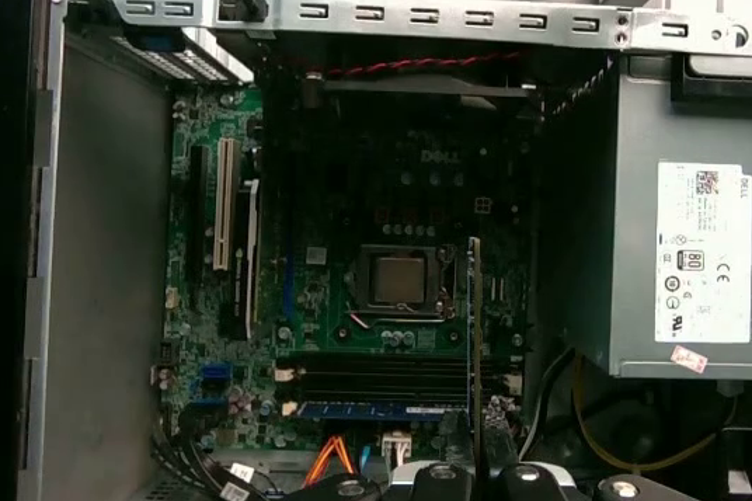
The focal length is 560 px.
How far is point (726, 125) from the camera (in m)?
0.241
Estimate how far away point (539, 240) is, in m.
0.381
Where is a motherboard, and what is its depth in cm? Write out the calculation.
Position in the image: (320, 301)
Opposite edges: (169, 263), (531, 288)
Size in pixels = √((531 - 169)² + (288 - 263)²) = 363 px
Actual size ≈ 24.3 cm
Distance = focal length × actual size / size in pixels = 560 × 24.3 / 363 = 37.5 cm
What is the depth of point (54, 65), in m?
0.223
